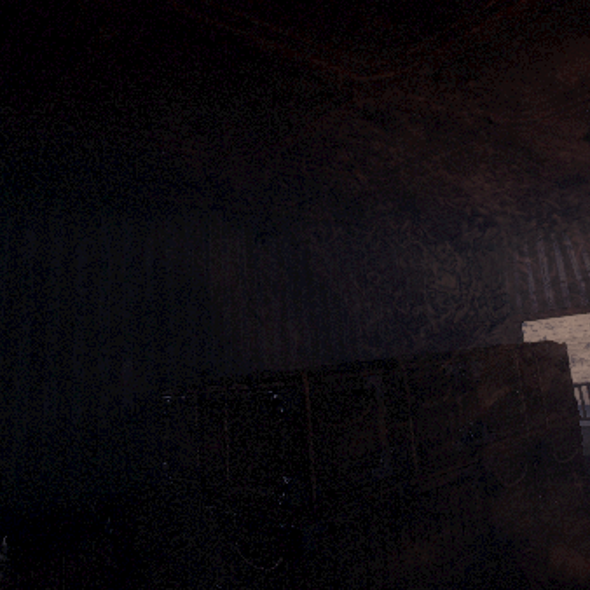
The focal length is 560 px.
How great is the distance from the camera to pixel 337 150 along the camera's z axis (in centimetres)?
556

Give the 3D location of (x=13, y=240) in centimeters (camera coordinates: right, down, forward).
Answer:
(-252, -54, 548)

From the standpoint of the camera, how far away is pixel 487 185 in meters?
7.16

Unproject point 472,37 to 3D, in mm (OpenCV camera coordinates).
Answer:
(1214, -1768, 3514)

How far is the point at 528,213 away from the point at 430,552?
610cm

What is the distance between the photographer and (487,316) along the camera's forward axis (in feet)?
31.7

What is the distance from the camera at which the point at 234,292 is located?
22.2 ft

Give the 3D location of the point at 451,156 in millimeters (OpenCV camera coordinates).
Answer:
(1738, -1535, 5900)

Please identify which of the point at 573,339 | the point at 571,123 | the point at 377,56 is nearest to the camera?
the point at 377,56

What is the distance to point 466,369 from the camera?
5.58m

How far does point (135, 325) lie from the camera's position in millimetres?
6042

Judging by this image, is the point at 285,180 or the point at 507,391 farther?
the point at 285,180

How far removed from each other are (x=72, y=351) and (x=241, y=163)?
7.77ft

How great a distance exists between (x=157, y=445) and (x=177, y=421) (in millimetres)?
602

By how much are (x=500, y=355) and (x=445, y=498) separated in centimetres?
163

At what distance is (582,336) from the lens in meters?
20.6

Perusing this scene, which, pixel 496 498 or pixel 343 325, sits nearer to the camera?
pixel 496 498

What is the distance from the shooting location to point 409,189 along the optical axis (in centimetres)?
709

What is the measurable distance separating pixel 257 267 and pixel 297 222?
91 centimetres

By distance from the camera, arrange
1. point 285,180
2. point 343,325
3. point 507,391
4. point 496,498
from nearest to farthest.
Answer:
point 496,498 < point 507,391 < point 285,180 < point 343,325

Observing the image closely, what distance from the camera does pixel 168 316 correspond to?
6253mm

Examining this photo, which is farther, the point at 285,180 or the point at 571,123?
the point at 285,180

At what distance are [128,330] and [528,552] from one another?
436cm
